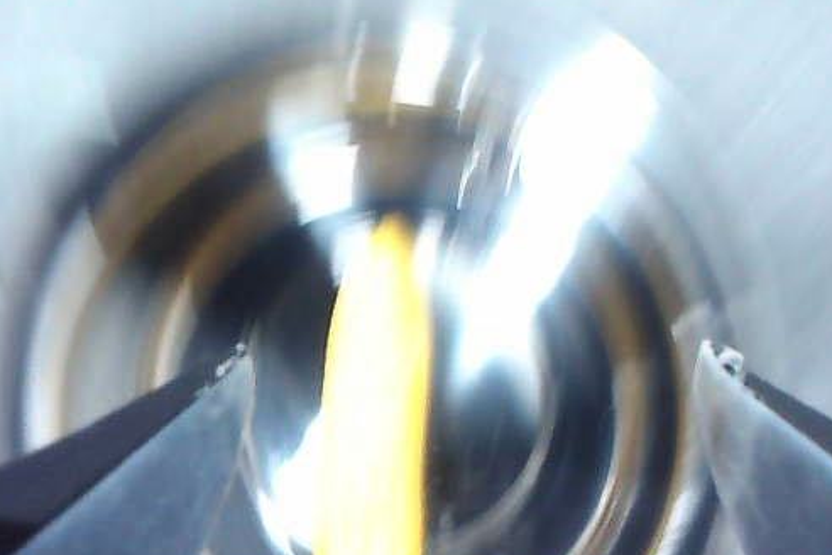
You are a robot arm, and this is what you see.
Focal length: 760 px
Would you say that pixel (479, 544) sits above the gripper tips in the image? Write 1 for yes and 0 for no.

0

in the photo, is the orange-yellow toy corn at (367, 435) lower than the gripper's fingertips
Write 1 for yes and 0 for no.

1

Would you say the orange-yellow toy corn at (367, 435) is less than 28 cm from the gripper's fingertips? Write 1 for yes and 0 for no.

1

